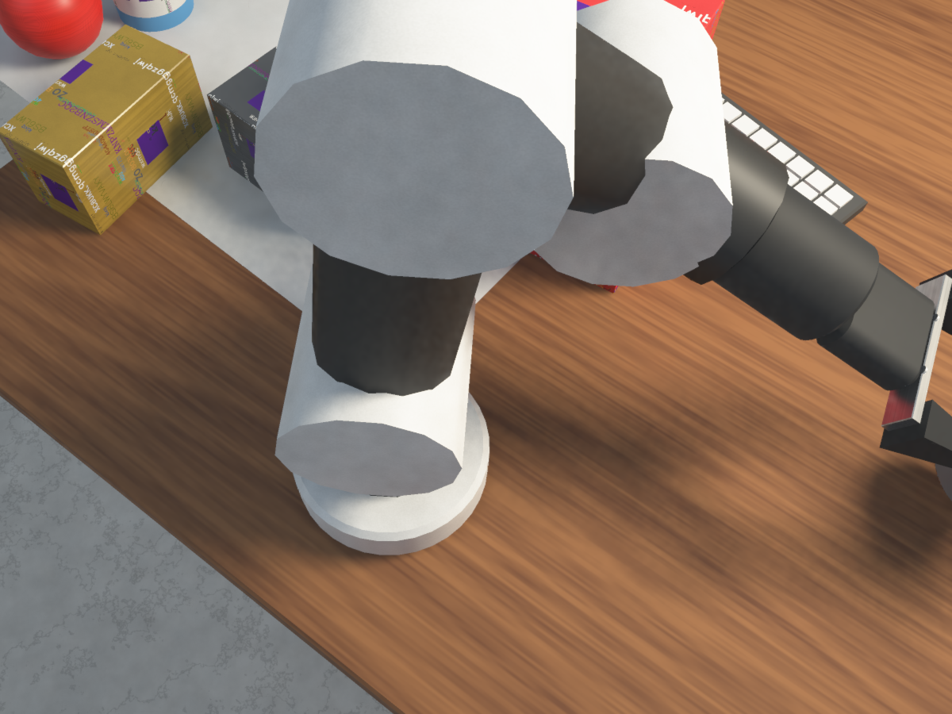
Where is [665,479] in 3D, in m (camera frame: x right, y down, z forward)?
(0.124, 0.080, 0.573)

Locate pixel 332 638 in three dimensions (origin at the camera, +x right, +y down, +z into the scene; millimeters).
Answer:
(-85, 166, 517)

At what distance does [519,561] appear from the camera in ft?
1.783

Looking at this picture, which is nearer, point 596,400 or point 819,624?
point 819,624

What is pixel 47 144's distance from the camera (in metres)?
0.603

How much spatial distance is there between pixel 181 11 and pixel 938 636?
757 millimetres

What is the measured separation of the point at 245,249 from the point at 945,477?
497mm

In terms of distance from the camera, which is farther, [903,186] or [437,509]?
[903,186]

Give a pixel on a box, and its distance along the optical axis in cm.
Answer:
[109, 128], 61.5 cm

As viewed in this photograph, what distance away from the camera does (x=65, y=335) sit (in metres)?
0.615

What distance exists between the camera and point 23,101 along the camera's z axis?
1.975m

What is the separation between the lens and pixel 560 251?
425 mm

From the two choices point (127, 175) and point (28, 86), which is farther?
point (28, 86)

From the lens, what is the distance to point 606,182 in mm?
356

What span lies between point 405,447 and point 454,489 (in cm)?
11.5

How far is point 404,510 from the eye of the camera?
52.1cm

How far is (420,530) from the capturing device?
517 millimetres

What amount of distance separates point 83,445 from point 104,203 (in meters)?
0.186
